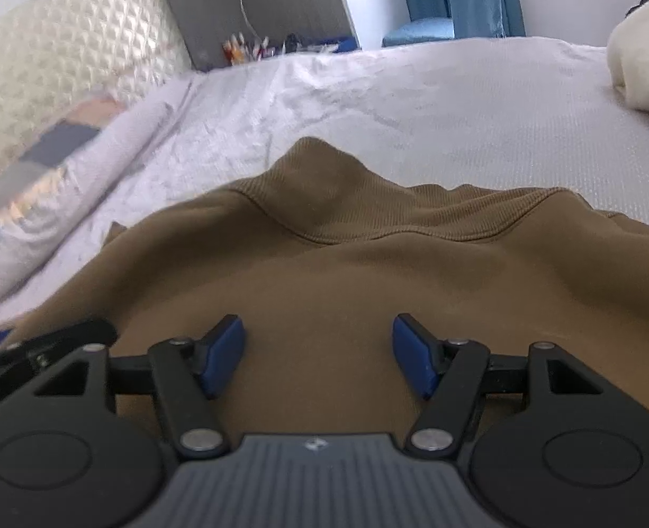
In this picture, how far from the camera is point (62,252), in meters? Depth: 0.541 meters.
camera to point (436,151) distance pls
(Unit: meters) 0.435 meters.
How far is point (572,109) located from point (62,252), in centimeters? 78.5 centimeters or so.
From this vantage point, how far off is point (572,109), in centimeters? The depth is 40.4 centimeters.
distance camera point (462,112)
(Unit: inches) 19.3 inches.
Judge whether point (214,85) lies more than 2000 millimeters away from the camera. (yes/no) No.
